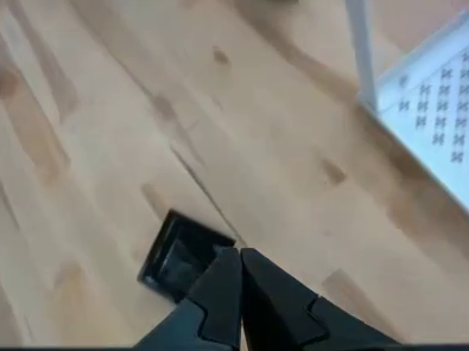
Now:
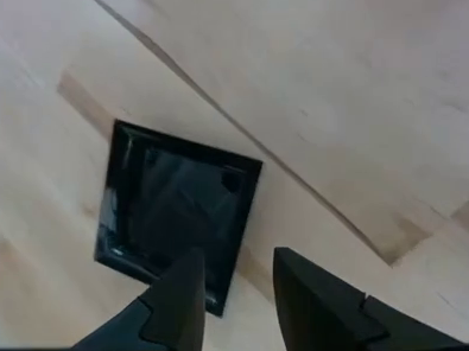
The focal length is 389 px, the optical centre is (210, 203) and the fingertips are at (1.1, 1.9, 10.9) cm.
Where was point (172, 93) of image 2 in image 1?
[200, 201]
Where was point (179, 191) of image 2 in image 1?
[191, 250]
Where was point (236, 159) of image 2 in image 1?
[223, 237]
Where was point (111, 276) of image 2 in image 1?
[143, 294]
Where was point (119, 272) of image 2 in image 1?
[149, 289]
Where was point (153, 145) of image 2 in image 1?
[184, 225]
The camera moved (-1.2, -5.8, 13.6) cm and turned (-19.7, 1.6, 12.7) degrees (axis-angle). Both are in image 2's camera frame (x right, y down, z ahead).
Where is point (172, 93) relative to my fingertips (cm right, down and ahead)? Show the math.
In image 1: (200, 201)
Lens distortion: small
Without the rotation = (200, 201) rotated by (19.7, -1.6, -12.7) degrees = (172, 66)
Shift in y = 66 - 93 = -27 px
Pixels from centre = 66 - 203 = -137 px
Depth = (focal length * move down - pixels from centre * move ahead) / shift = (389 * (-5.8) - (-137) * 13.6) / (-27) = (-2256.2 - (-1863.2)) / (-27) = -393 / (-27) = 14.6 cm
Right of the camera = (x - centre x) * depth / focal length = (172 - 210) * 14.6 / 389 = -1.4 cm
Down from the camera = (y - centre y) * depth / focal length = (93 - 203) * 14.6 / 389 = -4.1 cm
Offset = (right, down, depth) - fingertips = (-1.4, -4.1, 14.6) - (1.1, 1.9, 10.9) = (-2.5, -6.0, 3.7) cm
Between the fingers? no
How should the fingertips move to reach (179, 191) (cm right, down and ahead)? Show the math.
In image 1: (191, 250)
Lens distortion: small
Without the rotation = (191, 250) rotated by (19.7, -1.6, -12.7) degrees = (176, 120)
Shift in y = 120 - 191 = -71 px
Pixels from centre = 120 - 203 = -83 px
Depth = (focal length * move down - pixels from centre * move ahead) / shift = (389 * (-5.8) - (-83) * 13.6) / (-71) = (-2256.2 - (-1128.8)) / (-71) = -1127.4 / (-71) = 15.9 cm
Right of the camera = (x - centre x) * depth / focal length = (179 - 210) * 15.9 / 389 = -1.3 cm
Down from the camera = (y - centre y) * depth / focal length = (191 - 203) * 15.9 / 389 = -0.5 cm
Offset = (right, down, depth) - fingertips = (-1.3, -0.5, 15.9) - (1.1, 1.9, 10.9) = (-2.4, -2.4, 5.0) cm
Between the fingers? no
